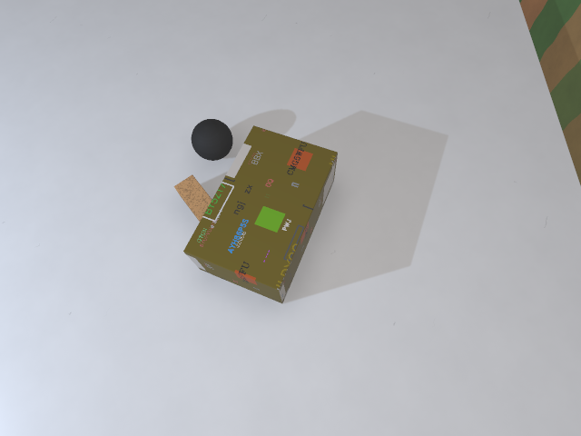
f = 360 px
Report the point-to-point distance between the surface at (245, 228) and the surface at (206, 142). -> roughly 0.149 meters
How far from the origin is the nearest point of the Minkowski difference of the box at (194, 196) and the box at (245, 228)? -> roughly 0.006 meters
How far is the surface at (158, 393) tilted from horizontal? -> roughly 0 degrees
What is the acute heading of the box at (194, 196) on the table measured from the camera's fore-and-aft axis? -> roughly 33 degrees
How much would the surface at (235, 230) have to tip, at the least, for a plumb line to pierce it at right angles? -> roughly 0 degrees
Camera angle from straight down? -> roughly 24 degrees
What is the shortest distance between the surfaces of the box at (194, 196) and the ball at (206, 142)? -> roughly 0.031 meters
